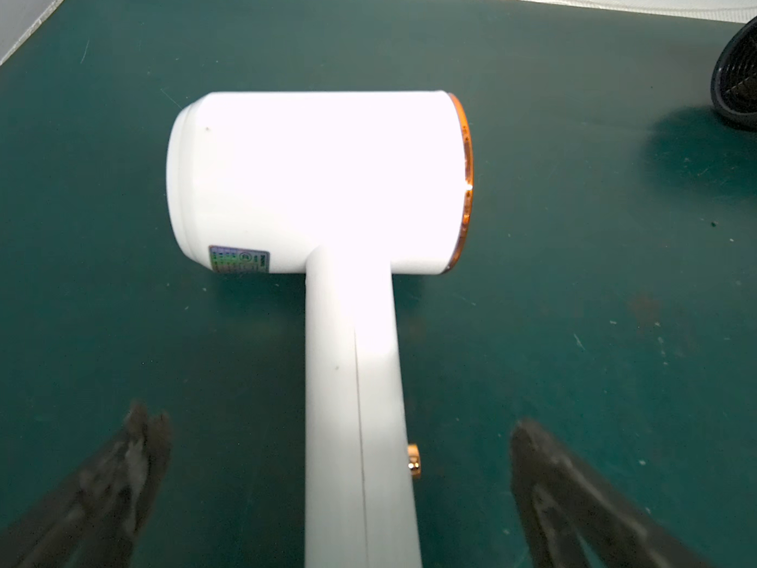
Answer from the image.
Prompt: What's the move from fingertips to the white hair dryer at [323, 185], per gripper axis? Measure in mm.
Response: left 4, up 44 and forward 59

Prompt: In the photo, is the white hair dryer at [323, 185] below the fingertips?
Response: no

